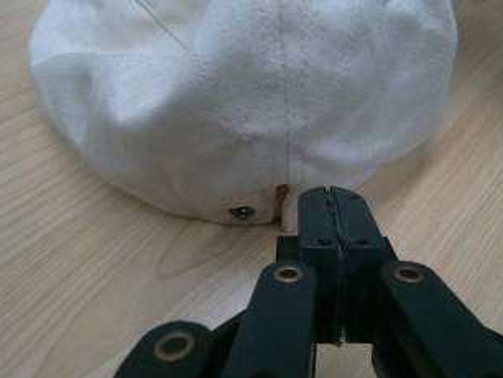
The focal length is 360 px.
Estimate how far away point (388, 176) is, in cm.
16.9
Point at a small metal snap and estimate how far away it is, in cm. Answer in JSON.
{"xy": [240, 212], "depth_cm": 14.4}
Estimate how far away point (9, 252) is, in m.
0.138
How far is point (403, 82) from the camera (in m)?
0.134
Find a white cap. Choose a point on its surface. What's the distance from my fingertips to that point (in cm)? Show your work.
Where the fingertips would meet: pixel (321, 221), depth: about 11.4 cm
White cap: pixel (224, 102), depth: about 11.0 cm
Forward = object depth - fingertip depth = 11.0 - 11.4 = -0.4 cm
Right of the fingertips: about -3.0 cm
Down from the fingertips: about -3.7 cm
Straight-line distance = sqrt(forward^2 + right^2 + down^2) = sqrt((-0.4)^2 + (-3.0)^2 + (-3.7)^2) = 4.8 cm
